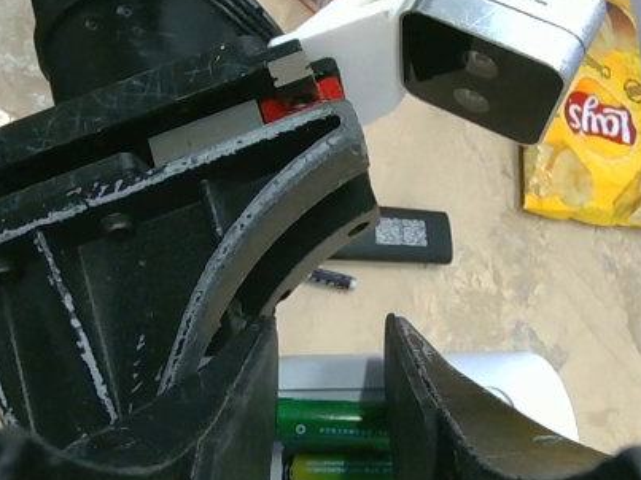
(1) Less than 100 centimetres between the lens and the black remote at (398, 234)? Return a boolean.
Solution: true
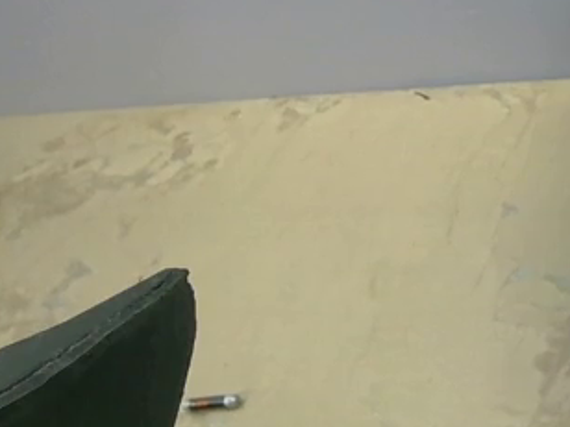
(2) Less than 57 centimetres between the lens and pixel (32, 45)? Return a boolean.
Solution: false
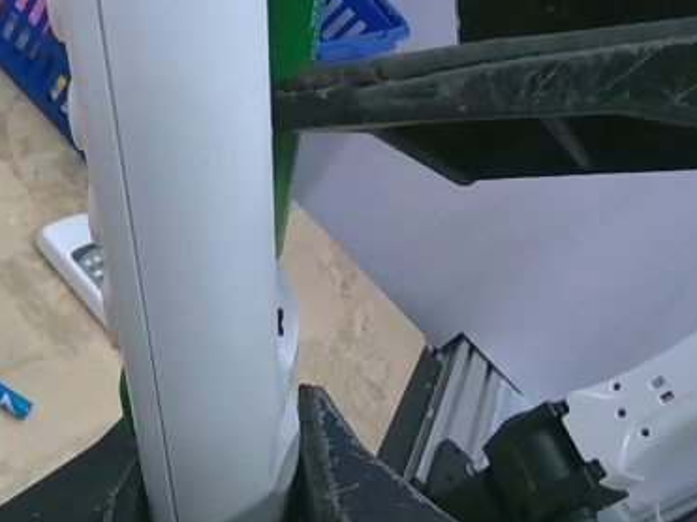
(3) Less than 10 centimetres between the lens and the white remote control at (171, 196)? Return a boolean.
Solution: true
